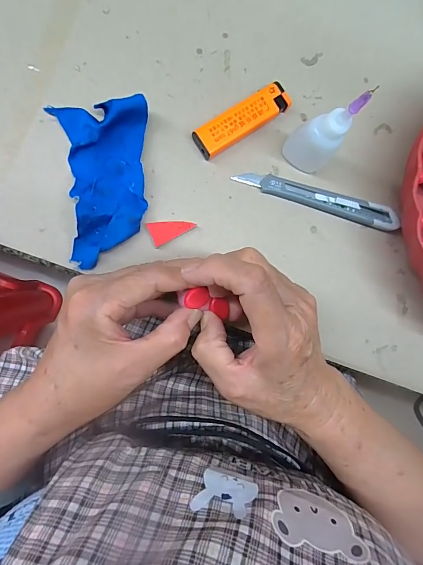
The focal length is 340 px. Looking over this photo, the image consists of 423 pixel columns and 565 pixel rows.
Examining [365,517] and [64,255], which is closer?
[365,517]

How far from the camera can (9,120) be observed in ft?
0.794

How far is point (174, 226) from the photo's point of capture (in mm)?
255

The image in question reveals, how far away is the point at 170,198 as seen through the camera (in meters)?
0.260

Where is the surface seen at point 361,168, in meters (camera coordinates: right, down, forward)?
(0.129, -0.098, 0.292)

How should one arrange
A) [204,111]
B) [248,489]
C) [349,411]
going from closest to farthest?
[248,489] → [349,411] → [204,111]

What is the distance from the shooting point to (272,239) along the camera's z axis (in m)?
0.272

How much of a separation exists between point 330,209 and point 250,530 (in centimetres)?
22.4

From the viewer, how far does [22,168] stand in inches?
9.58

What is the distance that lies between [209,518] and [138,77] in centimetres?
29.4

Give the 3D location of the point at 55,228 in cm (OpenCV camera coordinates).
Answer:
(-11.3, -3.9, 24.6)

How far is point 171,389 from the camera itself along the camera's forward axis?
0.319 meters

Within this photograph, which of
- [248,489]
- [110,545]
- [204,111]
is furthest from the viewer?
[204,111]

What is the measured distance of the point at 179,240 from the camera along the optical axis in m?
0.260

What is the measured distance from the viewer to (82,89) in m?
0.251

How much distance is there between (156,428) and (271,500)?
0.399 ft

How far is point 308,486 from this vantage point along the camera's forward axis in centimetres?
21.8

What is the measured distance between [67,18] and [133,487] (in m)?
0.320

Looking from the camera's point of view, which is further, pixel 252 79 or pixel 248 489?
pixel 252 79

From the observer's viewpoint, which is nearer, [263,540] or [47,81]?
[263,540]

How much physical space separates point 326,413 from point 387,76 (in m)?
0.283

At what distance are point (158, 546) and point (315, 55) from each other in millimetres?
352

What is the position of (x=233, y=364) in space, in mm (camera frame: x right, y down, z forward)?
(13, 49, 205)
